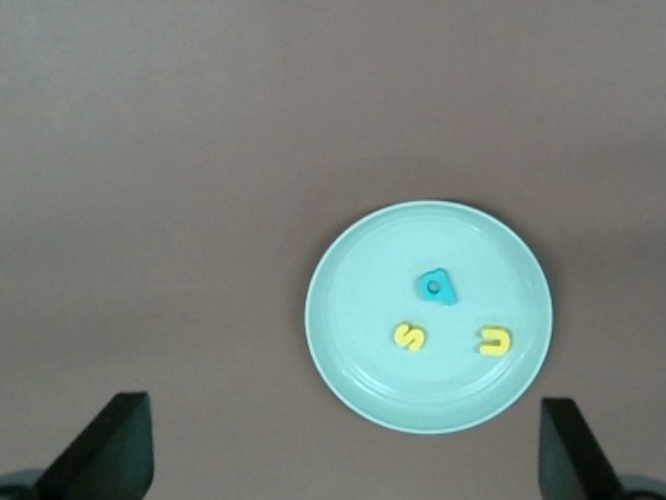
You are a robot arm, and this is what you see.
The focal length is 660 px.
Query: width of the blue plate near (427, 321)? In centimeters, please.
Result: 19.6 centimeters
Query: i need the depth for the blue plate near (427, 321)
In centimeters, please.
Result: 55.1 centimeters
